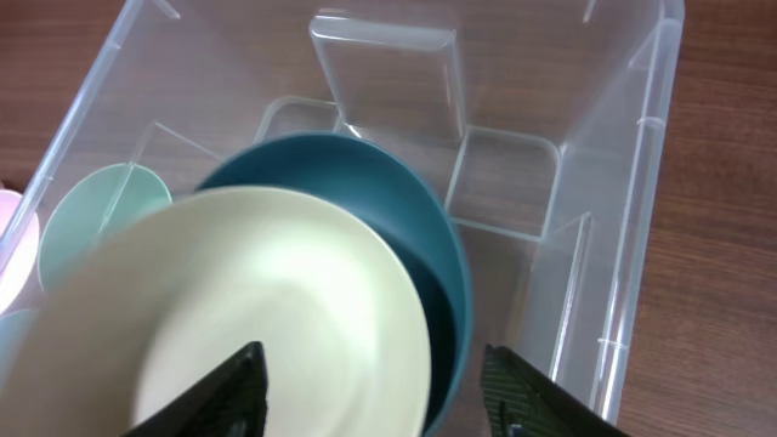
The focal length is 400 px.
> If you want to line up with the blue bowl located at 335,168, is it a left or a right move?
Left
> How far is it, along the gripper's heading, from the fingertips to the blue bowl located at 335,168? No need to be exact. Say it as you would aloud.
One hundred seventy-four millimetres
